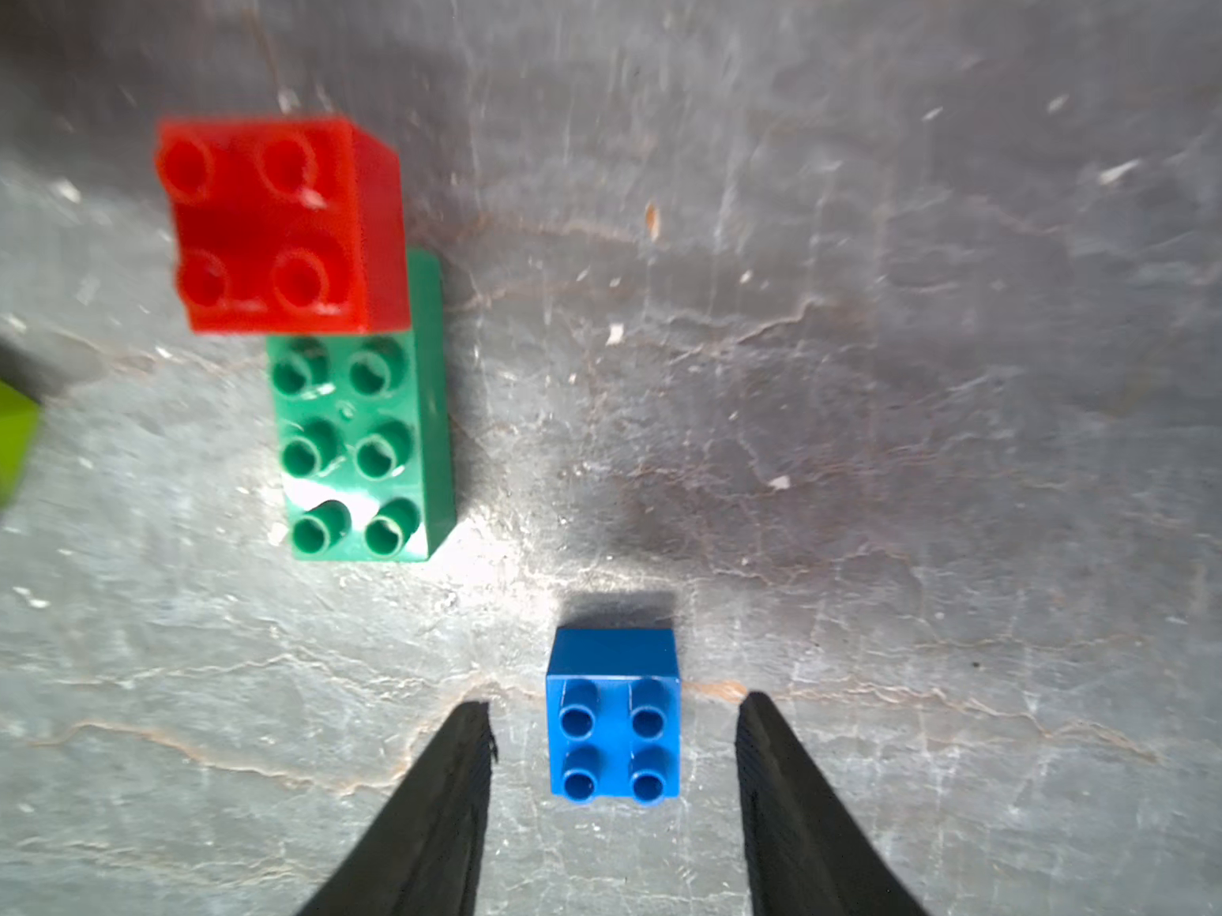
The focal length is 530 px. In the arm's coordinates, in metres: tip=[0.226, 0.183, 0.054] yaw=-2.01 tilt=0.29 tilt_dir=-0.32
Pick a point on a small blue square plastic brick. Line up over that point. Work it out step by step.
Small blue square plastic brick: pixel (612, 672)
Where the gripper would land: (617, 635)
Offset right in the image ~ -0.001 m
Offset up in the image ~ -0.004 m
Image right, in the arm's axes = (cos(yaw), sin(yaw)) = (cos(-2.01), sin(-2.01)) = (-0.425, -0.905)
Image up, in the arm's axes = (-sin(yaw), cos(yaw)) = (0.905, -0.425)
Move = offset right * image right + offset up * image up = -0.001 * (-0.425, -0.905) + (-0.004) * (0.905, -0.425) = (-0.003, 0.003) m
Target = tip + move = (0.226, 0.183) + (-0.003, 0.003) = (0.223, 0.186) m
Distance to move = sqrt((-0.003)**2 + 0.003**2) = 0.004 m
Already lined up (within 0.02 m)? 0.004 < 0.02, so yes
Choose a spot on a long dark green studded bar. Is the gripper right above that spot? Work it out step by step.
Long dark green studded bar: pixel (359, 389)
Where the gripper would land: (617, 635)
Offset right in the image ~ -0.053 m
Offset up in the image ~ 0.058 m
Image right, in the arm's axes = (cos(yaw), sin(yaw)) = (cos(-2.01), sin(-2.01)) = (-0.425, -0.905)
Image up, in the arm's axes = (-sin(yaw), cos(yaw)) = (0.905, -0.425)
Move = offset right * image right + offset up * image up = -0.053 * (-0.425, -0.905) + 0.058 * (0.905, -0.425) = (0.075, 0.023) m
Target = tip + move = (0.226, 0.183) + (0.075, 0.023) = (0.301, 0.206) m
Distance to move = sqrt(0.075**2 + 0.023**2) = 0.078 m
Lined up (within 0.02 m)? 0.078 >= 0.02, so no
